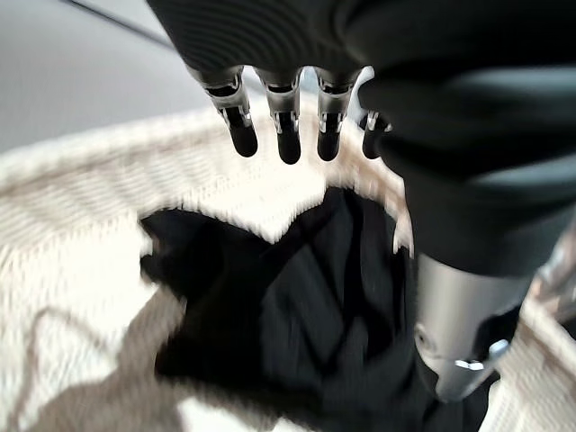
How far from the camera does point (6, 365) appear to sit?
0.583 feet

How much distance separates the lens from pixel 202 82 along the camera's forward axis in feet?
0.353

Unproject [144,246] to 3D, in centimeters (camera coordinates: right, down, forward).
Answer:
(-13.2, 1.2, 24.9)

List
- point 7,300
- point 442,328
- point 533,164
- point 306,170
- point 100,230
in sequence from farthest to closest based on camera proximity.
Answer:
point 306,170 > point 100,230 > point 7,300 > point 442,328 > point 533,164

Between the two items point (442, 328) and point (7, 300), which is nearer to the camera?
point (442, 328)

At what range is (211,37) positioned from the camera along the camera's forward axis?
71 millimetres

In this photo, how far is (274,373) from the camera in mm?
207

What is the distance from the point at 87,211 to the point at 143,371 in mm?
137

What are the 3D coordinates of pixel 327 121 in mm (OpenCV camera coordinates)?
(19, -64, 162)

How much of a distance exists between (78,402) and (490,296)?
0.242 metres

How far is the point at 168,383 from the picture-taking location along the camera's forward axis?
0.212m

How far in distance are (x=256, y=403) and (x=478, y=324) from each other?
19.1 centimetres

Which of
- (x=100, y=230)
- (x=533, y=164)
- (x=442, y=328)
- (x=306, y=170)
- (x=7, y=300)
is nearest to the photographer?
(x=533, y=164)

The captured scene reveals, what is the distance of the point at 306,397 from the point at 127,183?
224 mm

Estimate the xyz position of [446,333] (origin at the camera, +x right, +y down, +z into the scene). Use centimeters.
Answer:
(4.0, 2.7, 7.4)

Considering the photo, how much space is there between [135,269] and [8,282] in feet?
0.264

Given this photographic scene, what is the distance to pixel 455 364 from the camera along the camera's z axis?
0.078 meters

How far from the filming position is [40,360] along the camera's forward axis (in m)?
0.188

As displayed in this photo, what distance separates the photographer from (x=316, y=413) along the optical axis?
0.676 ft

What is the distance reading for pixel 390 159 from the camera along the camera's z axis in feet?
0.202

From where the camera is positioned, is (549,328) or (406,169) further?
(549,328)

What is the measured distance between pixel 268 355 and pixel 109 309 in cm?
12.9

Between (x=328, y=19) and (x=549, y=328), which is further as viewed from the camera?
(x=549, y=328)
